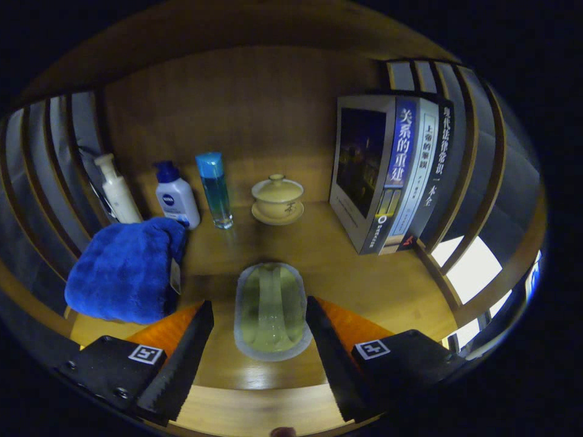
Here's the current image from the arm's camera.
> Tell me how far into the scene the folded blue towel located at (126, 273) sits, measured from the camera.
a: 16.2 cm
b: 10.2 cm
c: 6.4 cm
a
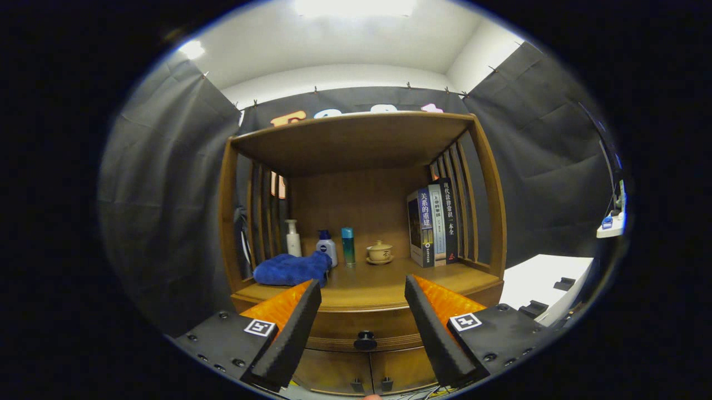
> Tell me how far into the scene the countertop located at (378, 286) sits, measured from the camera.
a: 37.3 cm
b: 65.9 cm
a
